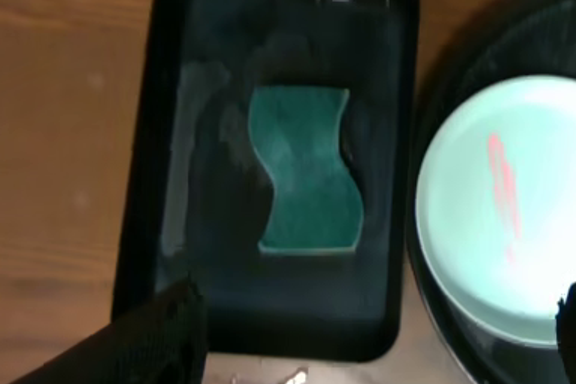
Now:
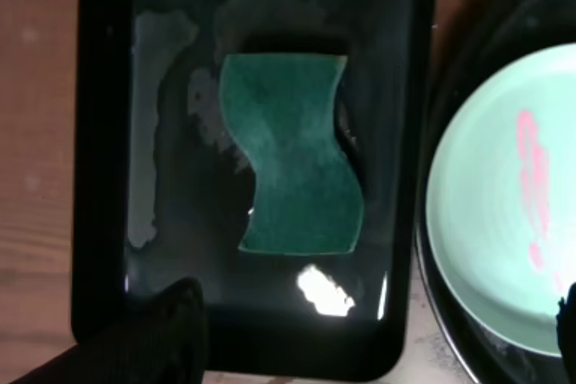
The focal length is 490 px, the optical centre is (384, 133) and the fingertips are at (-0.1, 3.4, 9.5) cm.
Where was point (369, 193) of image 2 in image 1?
[368, 205]
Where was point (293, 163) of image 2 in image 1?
[306, 174]
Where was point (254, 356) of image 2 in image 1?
[272, 338]
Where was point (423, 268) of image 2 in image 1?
[415, 268]
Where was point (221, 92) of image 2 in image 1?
[250, 117]
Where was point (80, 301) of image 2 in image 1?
[117, 299]
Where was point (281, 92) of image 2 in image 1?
[298, 116]
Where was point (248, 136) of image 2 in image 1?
[270, 152]
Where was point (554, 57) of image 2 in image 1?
[515, 90]
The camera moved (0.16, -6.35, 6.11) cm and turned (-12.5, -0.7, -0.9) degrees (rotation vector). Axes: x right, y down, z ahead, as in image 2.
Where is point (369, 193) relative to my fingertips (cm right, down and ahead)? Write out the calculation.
In image 1: (368, 205)
Lens distortion: small
Corrected for the turn = (368, 205) rotated by (12.5, 0.7, 0.9) degrees = (374, 97)
Disparity in y = 97 - 193 = -96 px
Pixels from centre = 97 - 133 = -36 px
Depth = (focal length * move down - pixels from centre * move ahead) / disparity = (490 * (-6.35) - (-36) * 6.11) / (-96) = (-3111.5 - (-219.96)) / (-96) = -2891.54 / (-96) = 30.1 cm
Right of the camera = (x - centre x) * depth / focal length = (369 - 384) * 30.1 / 490 = -0.9 cm
Down from the camera = (y - centre y) * depth / focal length = (193 - 133) * 30.1 / 490 = 3.7 cm
Offset = (right, down, depth) - fingertips = (-0.9, 3.7, 30.1) - (-0.1, 3.4, 9.5) = (-0.8, 0.3, 20.6) cm
If I closed now, would that point be between the fingertips? no
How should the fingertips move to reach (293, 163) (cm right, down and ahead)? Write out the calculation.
In image 1: (306, 174)
Lens distortion: small
Corrected for the turn = (306, 174) rotated by (12.5, 0.7, 0.9) degrees = (312, 65)
Disparity in y = 65 - 163 = -98 px
Pixels from centre = 65 - 133 = -68 px
Depth = (focal length * move down - pixels from centre * move ahead) / disparity = (490 * (-6.35) - (-68) * 6.11) / (-98) = (-3111.5 - (-415.48)) / (-98) = -2696.02 / (-98) = 27.5 cm
Right of the camera = (x - centre x) * depth / focal length = (293 - 384) * 27.5 / 490 = -5.1 cm
Down from the camera = (y - centre y) * depth / focal length = (163 - 133) * 27.5 / 490 = 1.7 cm
Offset = (right, down, depth) - fingertips = (-5.1, 1.7, 27.5) - (-0.1, 3.4, 9.5) = (-5.0, -1.7, 18.0) cm
If I closed now, would that point be between the fingertips? no
